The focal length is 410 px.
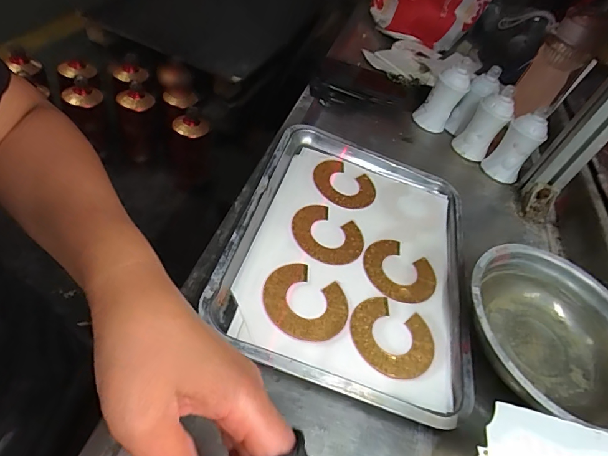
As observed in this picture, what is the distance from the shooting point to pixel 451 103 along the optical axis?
0.694 metres

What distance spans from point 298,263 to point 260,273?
0.046 metres

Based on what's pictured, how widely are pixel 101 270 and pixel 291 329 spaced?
19.9cm

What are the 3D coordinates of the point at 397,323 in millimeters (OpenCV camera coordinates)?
(94, 96, 412)

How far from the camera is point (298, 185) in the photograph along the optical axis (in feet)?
1.647

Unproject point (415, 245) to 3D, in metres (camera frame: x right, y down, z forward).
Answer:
(0.136, 0.022, 0.499)

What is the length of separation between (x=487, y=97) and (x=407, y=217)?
0.285 meters

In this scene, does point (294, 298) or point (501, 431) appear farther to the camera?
point (294, 298)

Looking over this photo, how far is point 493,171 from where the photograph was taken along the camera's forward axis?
66.8cm

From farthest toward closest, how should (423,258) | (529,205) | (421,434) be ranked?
(529,205) > (423,258) > (421,434)

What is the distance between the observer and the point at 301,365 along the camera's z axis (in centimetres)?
34.0

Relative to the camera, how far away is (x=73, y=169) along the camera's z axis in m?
0.287

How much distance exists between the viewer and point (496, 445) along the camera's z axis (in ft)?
0.990

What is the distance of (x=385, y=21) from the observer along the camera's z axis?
38.75 inches

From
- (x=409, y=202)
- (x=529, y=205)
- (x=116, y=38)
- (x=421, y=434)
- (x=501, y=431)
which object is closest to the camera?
(x=501, y=431)

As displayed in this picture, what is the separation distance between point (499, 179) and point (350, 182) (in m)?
0.290

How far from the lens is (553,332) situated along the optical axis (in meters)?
0.460

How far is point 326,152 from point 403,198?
0.401 ft

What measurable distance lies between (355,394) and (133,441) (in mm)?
205

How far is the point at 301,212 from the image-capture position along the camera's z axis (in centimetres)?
47.7

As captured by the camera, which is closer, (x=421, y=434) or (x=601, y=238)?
(x=421, y=434)

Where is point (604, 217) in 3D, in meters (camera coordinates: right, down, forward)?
(0.450, -0.015, 0.615)

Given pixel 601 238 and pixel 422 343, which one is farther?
pixel 601 238
